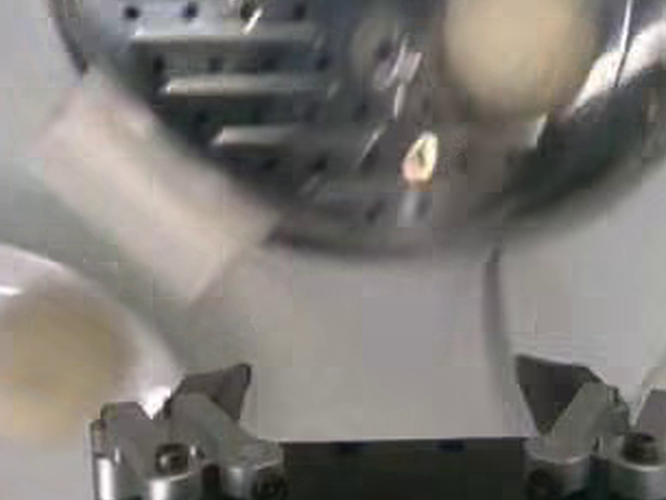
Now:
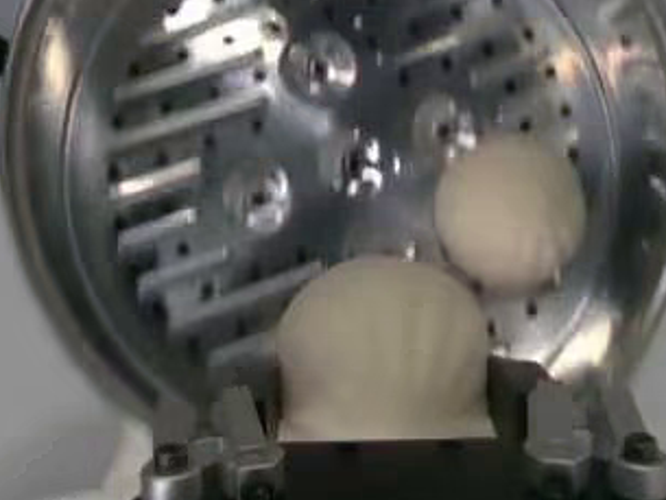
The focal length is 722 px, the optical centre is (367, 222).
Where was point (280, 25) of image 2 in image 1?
out of view
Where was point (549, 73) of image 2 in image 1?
out of view
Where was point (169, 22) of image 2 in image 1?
out of view
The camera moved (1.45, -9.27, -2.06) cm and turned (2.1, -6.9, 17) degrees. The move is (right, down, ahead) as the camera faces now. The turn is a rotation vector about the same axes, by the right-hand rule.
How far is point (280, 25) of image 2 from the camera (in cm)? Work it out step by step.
In image 1: out of view, so can't triangulate
Depth by eye ≈ 37.3 cm
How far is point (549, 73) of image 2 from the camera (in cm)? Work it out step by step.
In image 1: out of view, so can't triangulate
Depth by eye ≈ 37.7 cm
